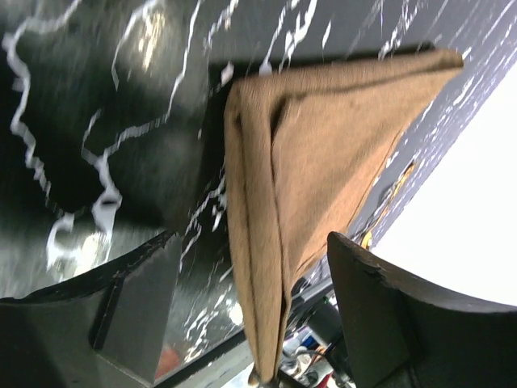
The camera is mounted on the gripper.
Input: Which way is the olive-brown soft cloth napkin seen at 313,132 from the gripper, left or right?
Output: right
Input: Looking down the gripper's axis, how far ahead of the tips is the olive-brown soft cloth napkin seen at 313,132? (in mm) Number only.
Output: 52
